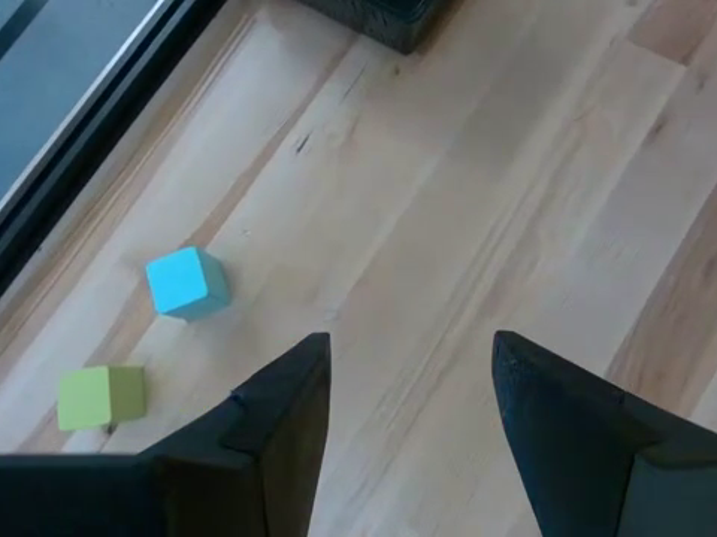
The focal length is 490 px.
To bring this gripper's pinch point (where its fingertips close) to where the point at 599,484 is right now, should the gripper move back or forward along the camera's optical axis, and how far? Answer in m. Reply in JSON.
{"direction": "back", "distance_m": 0.045}

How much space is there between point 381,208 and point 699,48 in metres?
0.20

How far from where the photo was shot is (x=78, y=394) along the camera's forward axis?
0.25 meters

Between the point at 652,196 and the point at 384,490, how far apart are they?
213mm

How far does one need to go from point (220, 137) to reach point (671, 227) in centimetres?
26.6

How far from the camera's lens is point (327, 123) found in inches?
11.66

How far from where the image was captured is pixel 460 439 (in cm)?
24.6

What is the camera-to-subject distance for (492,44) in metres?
0.29

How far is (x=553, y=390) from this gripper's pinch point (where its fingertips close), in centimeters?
3.7

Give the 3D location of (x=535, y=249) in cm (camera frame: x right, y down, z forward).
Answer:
(9.7, -1.0, 26.1)

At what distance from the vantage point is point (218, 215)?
29.4 centimetres

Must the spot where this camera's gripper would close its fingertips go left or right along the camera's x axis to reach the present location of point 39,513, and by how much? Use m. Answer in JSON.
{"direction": "left", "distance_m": 0.038}

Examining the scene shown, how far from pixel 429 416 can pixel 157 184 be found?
0.704 feet

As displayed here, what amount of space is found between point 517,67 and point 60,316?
1.024 feet

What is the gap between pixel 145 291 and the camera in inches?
11.43

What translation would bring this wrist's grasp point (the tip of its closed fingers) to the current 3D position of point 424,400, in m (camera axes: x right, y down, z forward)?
(0.021, 0.050, 0.144)

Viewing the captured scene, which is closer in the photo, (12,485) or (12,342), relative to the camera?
(12,485)

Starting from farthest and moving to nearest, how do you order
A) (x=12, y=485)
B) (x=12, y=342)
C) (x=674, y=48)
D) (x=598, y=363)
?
(x=12, y=342) → (x=674, y=48) → (x=598, y=363) → (x=12, y=485)

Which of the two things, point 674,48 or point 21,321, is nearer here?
point 674,48

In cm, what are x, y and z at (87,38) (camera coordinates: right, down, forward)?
(-80.5, -68.6, 145.8)

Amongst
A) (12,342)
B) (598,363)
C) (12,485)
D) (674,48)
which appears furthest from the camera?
(12,342)

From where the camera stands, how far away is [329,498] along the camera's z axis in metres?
0.25

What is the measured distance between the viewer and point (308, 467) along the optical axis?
3.26 inches

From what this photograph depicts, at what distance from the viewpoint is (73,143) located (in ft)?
1.00

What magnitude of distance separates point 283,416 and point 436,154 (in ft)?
0.78

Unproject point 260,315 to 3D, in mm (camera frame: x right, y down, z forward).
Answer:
(-55, 27, 277)

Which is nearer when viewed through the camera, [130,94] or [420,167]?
[420,167]
